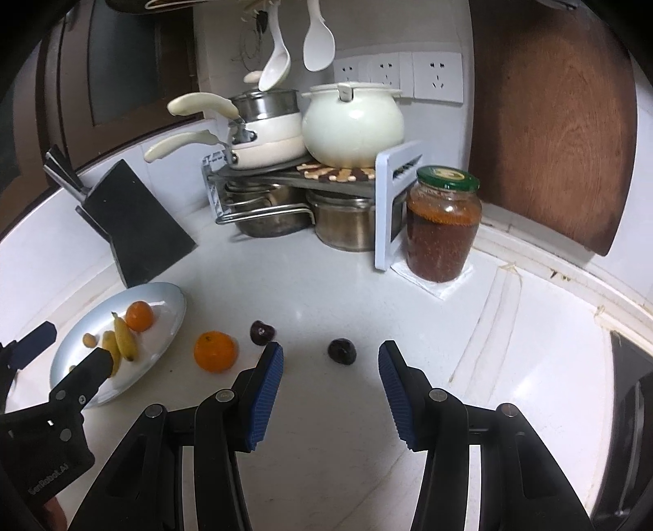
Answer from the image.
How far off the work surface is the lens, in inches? 8.9 in.
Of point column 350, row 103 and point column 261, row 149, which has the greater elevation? Point column 350, row 103.
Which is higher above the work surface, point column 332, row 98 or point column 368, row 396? Point column 332, row 98.
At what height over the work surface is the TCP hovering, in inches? 4.6 in.
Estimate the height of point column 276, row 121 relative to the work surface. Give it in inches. 8.4 in.
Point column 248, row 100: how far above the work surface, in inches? 10.3 in.
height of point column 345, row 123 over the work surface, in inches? 8.0 in.
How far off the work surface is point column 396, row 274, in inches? 0.0 in.
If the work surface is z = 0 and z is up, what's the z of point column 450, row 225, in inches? 3.8 in.
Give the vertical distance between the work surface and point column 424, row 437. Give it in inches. 5.9 in.
